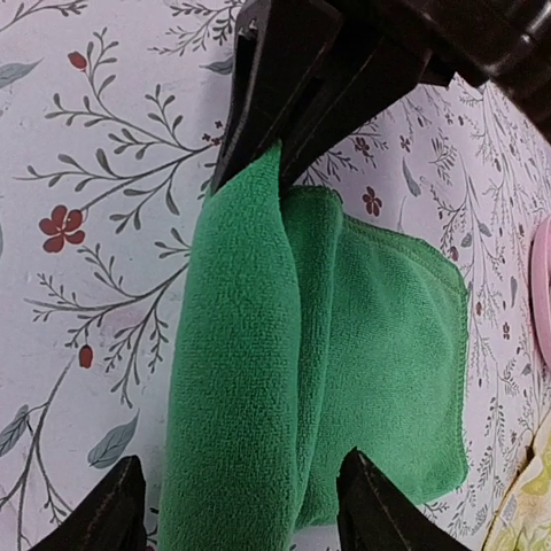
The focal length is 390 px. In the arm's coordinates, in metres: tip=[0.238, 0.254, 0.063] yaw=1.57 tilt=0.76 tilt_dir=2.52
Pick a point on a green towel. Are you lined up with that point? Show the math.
Green towel: at (323, 333)
Where the gripper would land, going straight down: (222, 461)
Offset right in the image ≈ 0.052 m
Offset up in the image ≈ 0.036 m
Image right, in the arm's axes = (cos(yaw), sin(yaw)) = (cos(1.57), sin(1.57)) = (0.001, 1.000)
Image up, in the arm's axes = (-sin(yaw), cos(yaw)) = (-1.000, 0.001)
Move = offset right · image right + offset up · image up = 0.052 · (0.001, 1.000) + 0.036 · (-1.000, 0.001) = (-0.036, 0.052) m
Goal = tip + move = (0.238, 0.254) + (-0.036, 0.052) = (0.202, 0.306) m
Length of the move = √((-0.036)² + 0.052²) = 0.063 m
Lined up (within 0.02 m)? 0.063 ≥ 0.02, so no
